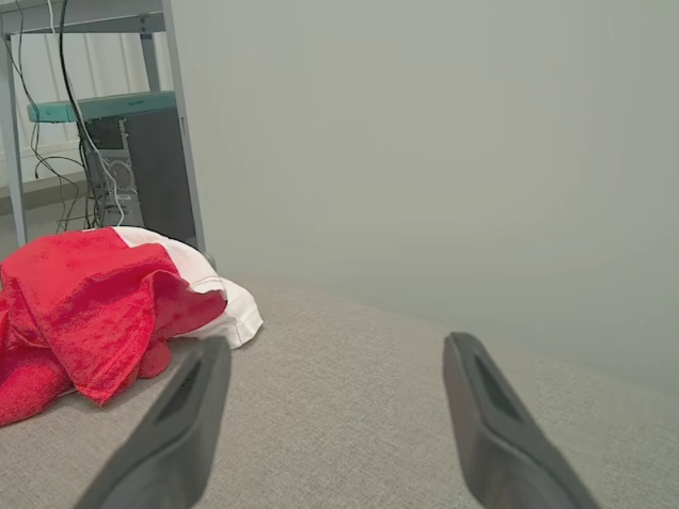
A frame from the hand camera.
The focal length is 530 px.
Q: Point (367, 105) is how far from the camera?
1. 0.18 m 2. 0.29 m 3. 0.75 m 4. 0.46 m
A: 3.
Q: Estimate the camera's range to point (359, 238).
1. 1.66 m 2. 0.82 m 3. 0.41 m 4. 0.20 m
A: 2.
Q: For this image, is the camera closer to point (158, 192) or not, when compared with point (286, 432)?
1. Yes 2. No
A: 2.
